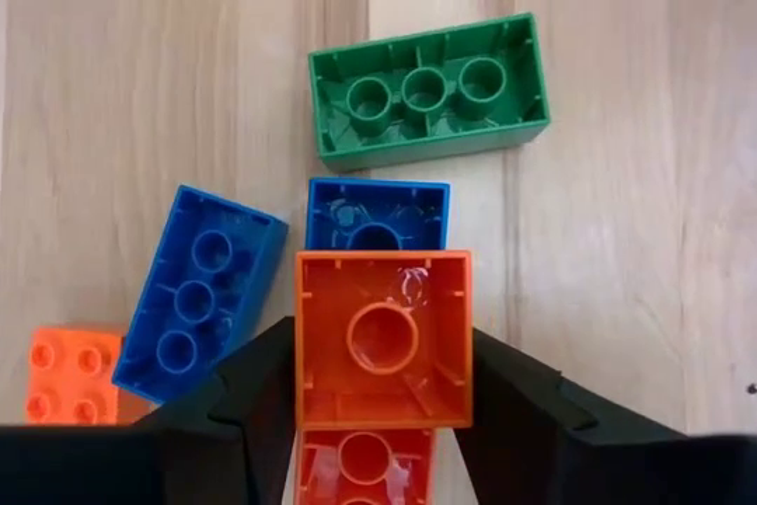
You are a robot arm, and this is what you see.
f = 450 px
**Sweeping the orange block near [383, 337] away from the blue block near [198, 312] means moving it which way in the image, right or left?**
Right

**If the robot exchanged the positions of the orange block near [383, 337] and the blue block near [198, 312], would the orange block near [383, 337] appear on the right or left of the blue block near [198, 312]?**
Left

